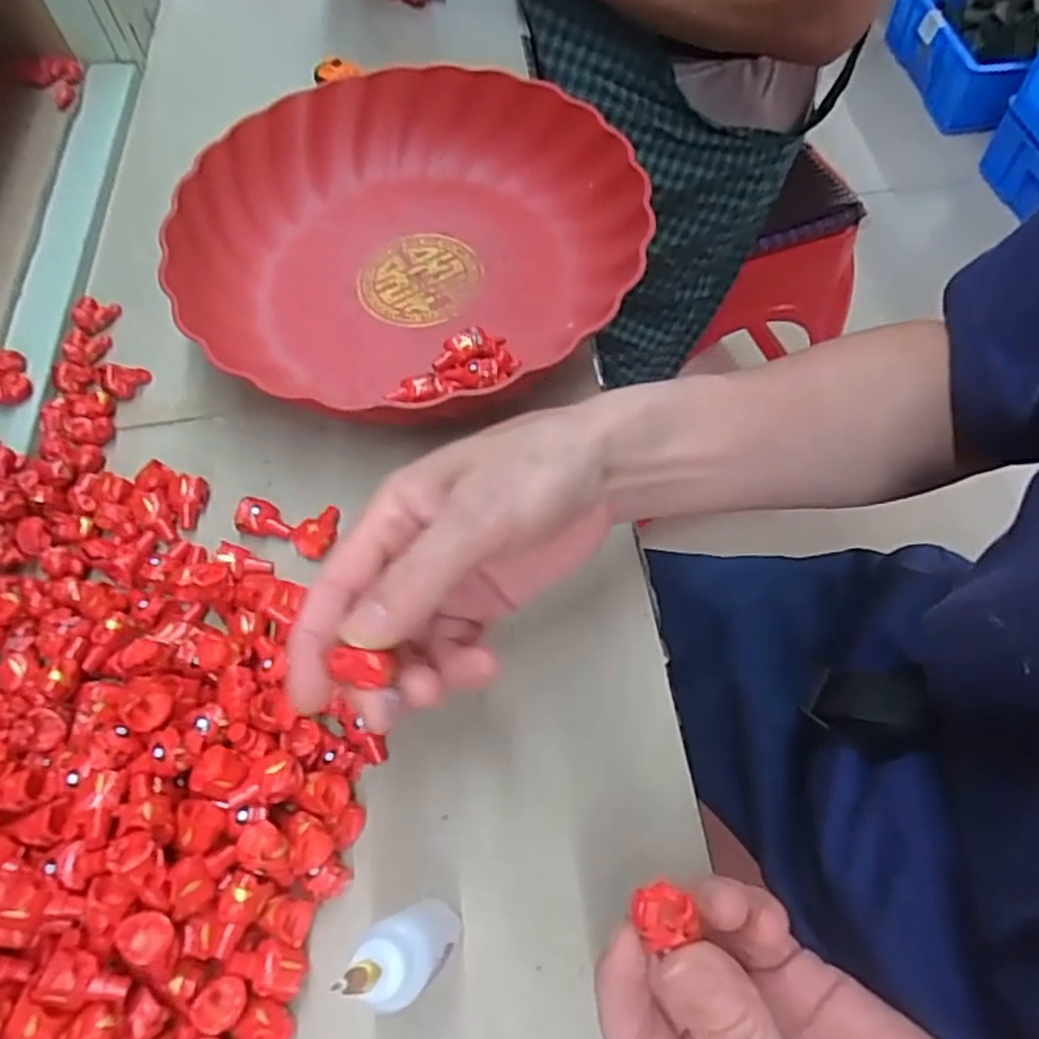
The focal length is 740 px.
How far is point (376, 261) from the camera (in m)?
0.376
